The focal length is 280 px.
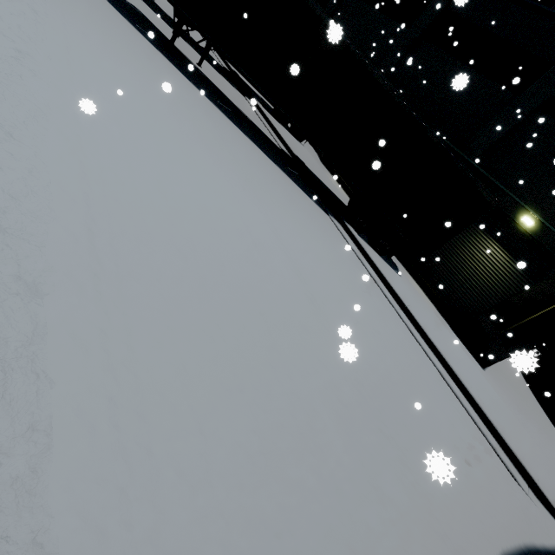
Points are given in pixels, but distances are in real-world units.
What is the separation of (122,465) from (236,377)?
1341mm

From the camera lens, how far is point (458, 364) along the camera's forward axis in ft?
27.8

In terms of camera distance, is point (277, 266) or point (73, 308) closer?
point (73, 308)

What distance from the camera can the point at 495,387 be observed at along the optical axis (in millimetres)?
11797

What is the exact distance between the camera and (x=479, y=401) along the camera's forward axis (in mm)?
7410

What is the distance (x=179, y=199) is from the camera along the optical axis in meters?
4.65

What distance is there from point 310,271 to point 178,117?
5.10 metres

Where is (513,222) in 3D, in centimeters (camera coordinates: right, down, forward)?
(1069, -249, 1255)

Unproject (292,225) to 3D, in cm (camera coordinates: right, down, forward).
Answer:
(41, -141, 748)

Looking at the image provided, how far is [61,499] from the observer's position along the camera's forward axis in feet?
5.71

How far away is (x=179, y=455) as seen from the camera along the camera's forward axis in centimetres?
230

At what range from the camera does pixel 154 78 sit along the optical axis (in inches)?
301

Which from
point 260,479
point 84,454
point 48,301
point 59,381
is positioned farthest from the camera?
point 260,479

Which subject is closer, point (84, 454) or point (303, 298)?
point (84, 454)

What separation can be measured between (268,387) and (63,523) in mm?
2085

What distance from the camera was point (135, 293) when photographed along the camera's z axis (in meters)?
3.01

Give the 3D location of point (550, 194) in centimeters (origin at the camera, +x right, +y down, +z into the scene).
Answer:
(1138, -346, 1158)

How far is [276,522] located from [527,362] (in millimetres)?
2450

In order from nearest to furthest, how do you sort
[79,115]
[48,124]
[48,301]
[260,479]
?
[48,301] < [260,479] < [48,124] < [79,115]

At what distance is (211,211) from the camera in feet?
16.8

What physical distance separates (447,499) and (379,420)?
1562 millimetres

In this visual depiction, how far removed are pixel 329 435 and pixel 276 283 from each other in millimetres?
2522

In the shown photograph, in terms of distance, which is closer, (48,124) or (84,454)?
(84,454)
